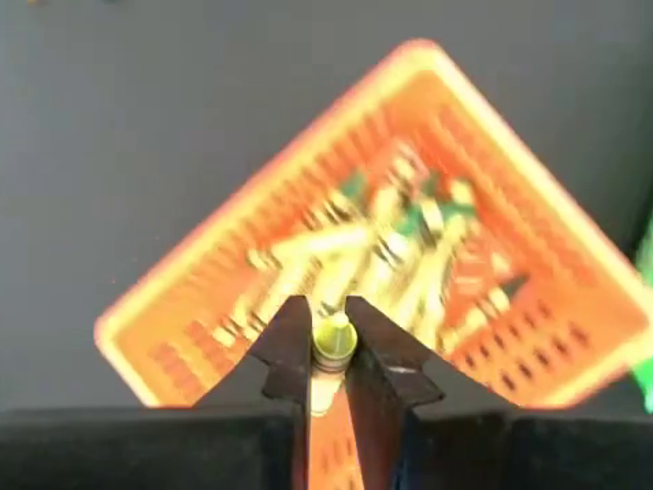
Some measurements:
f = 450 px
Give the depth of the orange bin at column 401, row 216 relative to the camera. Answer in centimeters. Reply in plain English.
I'd estimate 18.7 centimetres.
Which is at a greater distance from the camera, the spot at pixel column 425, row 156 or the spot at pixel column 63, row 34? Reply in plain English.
The spot at pixel column 63, row 34 is deeper.
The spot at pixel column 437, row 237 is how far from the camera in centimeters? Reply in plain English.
Around 18.5 centimetres.
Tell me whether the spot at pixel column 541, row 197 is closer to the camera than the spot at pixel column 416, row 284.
Yes.
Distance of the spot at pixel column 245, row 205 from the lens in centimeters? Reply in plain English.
14.9 centimetres from the camera.
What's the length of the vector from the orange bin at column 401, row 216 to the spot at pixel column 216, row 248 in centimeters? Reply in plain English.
Close to 7.7 centimetres.
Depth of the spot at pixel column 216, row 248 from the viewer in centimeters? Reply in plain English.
Somewhere near 15.9 centimetres.
